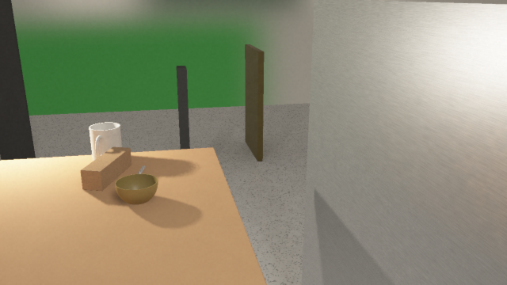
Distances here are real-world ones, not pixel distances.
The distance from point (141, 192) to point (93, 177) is 162 mm.
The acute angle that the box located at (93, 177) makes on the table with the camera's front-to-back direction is 8°.
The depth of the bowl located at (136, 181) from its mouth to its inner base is 36 mm.
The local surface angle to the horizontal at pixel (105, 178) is 90°.
